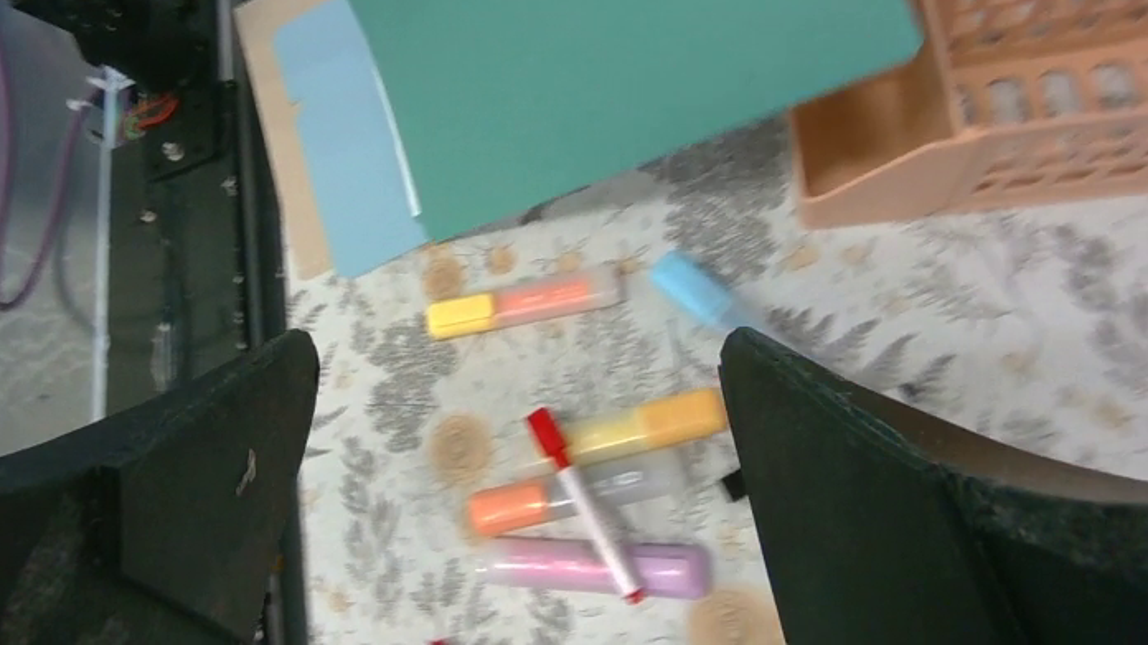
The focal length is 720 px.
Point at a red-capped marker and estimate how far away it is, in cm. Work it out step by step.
Position in the image: (551, 439)
Opposite edges: (536, 412), (637, 603)
Span in pixels = √((637 - 536)² + (603 - 412)²) = 216 px
Real span ≈ 10.3 cm
Depth = focal length × real span / span in pixels = 720 × 10.3 / 216 = 34.3 cm
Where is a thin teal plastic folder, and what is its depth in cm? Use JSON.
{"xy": [614, 0], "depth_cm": 30.6}
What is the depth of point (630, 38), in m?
0.303
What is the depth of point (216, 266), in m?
0.515
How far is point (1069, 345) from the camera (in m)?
0.335
